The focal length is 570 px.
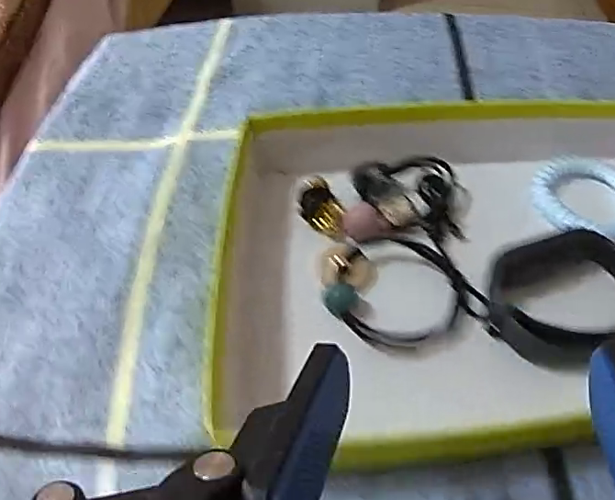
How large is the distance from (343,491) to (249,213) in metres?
0.122

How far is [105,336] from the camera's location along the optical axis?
0.222 meters

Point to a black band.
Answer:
(572, 300)

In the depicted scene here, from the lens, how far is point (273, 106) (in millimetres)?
305

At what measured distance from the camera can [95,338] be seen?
221 millimetres

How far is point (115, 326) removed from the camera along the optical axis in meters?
0.224

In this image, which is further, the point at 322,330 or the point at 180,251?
the point at 180,251

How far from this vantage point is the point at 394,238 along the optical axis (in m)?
0.233

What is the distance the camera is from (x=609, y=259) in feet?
0.675

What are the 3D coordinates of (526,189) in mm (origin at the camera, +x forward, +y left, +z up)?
(248, -101, 28)

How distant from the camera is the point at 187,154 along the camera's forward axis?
28.7 cm

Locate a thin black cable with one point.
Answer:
[16,442]

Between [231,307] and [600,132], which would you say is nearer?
[231,307]

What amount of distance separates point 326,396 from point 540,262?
133 millimetres

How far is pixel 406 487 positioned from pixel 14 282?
19.4cm

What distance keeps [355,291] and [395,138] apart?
8.2 cm

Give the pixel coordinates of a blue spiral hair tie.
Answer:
(587, 196)

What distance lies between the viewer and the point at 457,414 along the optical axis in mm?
186

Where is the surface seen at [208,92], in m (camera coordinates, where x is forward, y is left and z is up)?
(0.321, 0.061, 0.090)
